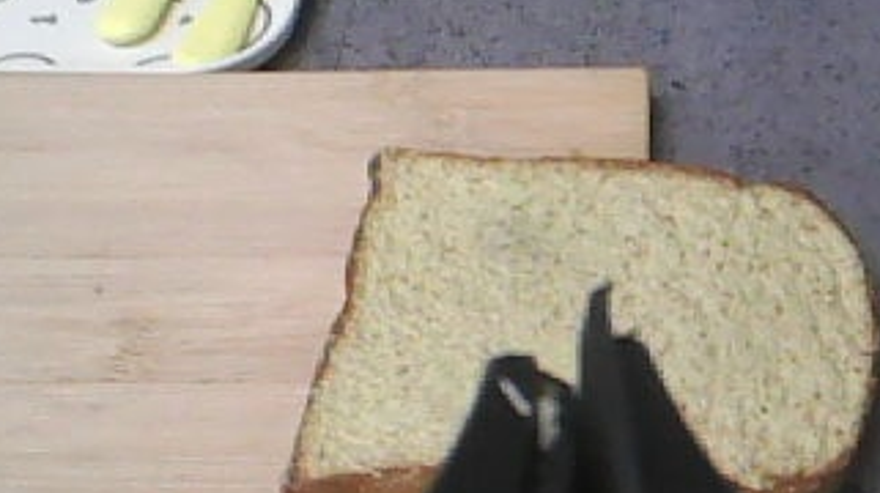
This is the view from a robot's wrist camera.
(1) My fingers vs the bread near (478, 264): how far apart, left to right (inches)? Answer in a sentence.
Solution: The off-center distance of the bread near (478, 264) from the gripper centerline is 0.9 inches to the left.
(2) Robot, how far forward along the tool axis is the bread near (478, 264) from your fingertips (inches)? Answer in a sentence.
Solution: Along the gripper's pointing direction, the bread near (478, 264) lies ahead of the fingertips by 9.0 inches.
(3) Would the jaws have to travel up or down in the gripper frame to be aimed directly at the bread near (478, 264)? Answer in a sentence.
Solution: In gripper coordinates, the vertical direction toward the bread near (478, 264) is down.
